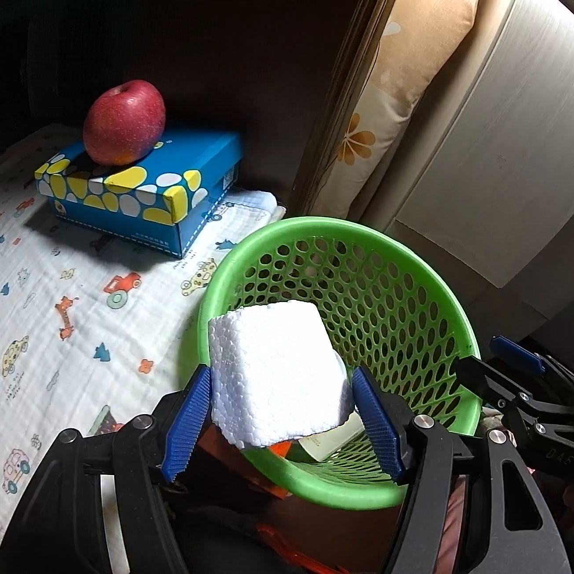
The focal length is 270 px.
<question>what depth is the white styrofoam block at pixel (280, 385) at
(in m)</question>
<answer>Its depth is about 0.104 meters.</answer>
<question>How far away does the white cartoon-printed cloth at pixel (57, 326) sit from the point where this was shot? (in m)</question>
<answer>The camera is 0.196 meters from the white cartoon-printed cloth at pixel (57, 326).</answer>
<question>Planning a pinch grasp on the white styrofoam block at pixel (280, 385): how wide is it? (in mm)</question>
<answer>It measures about 55 millimeters.</answer>
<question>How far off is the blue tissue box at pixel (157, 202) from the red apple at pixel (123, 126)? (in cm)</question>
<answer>Looks like 8.2 centimeters.</answer>
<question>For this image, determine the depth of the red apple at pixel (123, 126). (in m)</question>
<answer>Maybe 0.168 meters.</answer>
